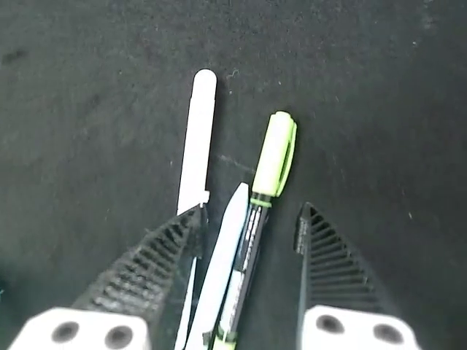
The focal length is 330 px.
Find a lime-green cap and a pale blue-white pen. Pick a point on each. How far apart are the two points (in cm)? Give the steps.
Lime-green cap: at (273, 153), depth ≈ 16.4 cm
Pale blue-white pen: at (222, 270), depth ≈ 16.8 cm
Difference across the image ≈ 6.4 cm
Depth difference = 16.8 - 16.4 = 0.4 cm
Total distance = sqrt(difference across the image^2 + depth difference^2) = sqrt(6.4^2 + 0.4^2) = 6.4 cm
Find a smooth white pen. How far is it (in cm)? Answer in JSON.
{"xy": [196, 138], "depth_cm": 17.4}
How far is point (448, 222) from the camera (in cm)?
16.0
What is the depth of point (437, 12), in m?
0.168
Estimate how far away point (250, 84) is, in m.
0.177
